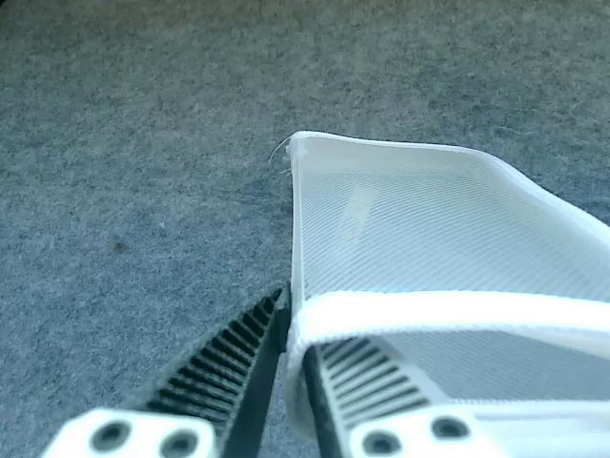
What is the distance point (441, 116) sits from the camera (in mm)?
324

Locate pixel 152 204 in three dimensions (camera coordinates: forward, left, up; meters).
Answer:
(0.323, 0.112, 0.014)

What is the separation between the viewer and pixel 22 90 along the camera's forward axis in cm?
41.6

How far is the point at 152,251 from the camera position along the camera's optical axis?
11.89 inches

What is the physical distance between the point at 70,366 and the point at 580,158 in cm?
35.4

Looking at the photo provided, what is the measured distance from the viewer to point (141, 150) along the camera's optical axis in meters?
0.35

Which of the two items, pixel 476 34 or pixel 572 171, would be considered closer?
pixel 572 171

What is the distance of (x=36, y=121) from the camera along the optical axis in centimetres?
39.0

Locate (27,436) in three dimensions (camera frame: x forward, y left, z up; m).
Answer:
(0.252, 0.161, -0.124)

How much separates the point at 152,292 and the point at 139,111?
6.93 inches

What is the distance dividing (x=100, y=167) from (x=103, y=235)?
66 millimetres

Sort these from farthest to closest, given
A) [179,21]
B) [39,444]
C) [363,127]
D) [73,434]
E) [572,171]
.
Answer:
1. [179,21]
2. [363,127]
3. [572,171]
4. [39,444]
5. [73,434]

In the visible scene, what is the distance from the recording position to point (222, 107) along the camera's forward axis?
36.5cm

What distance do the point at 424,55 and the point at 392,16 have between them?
2.42 inches

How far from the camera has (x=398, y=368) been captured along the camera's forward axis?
9.2 cm

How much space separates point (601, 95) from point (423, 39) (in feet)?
0.47

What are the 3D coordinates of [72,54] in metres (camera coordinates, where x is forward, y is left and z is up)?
(0.434, 0.230, 0.170)

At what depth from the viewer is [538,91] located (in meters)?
0.32

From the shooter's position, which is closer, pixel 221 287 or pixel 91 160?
pixel 221 287

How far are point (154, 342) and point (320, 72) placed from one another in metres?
0.25

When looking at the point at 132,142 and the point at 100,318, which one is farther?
the point at 132,142

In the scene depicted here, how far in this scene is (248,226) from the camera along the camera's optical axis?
11.85 inches

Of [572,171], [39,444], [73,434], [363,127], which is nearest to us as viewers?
[73,434]
